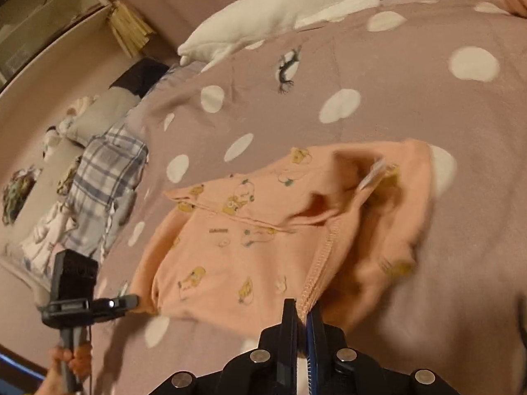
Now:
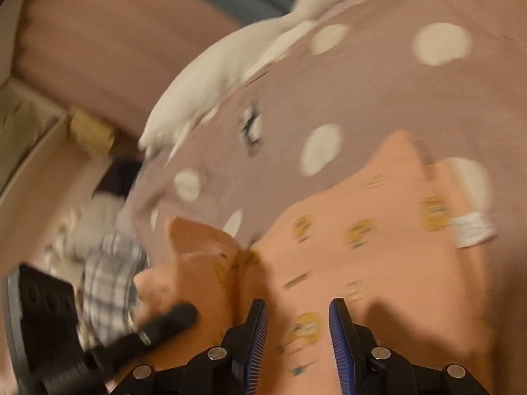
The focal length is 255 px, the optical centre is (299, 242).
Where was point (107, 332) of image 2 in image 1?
[86, 217]
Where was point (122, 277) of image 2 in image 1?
[116, 169]
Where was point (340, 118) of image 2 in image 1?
[365, 88]
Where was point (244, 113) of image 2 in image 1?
[286, 54]
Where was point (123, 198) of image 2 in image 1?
[140, 95]
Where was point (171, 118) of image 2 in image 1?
[216, 37]
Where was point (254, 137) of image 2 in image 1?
[287, 77]
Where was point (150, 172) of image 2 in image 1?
[176, 79]
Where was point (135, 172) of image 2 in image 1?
[159, 75]
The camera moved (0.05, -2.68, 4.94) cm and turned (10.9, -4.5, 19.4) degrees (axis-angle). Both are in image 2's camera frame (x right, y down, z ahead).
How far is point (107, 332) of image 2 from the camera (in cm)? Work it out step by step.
Match in image 1: (86, 217)
Lens distortion: too large to triangulate
Depth by eye ≈ 66.9 cm
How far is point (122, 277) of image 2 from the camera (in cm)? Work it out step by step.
Match in image 1: (116, 169)
Lens distortion: too large to triangulate
Depth by eye ≈ 77.8 cm
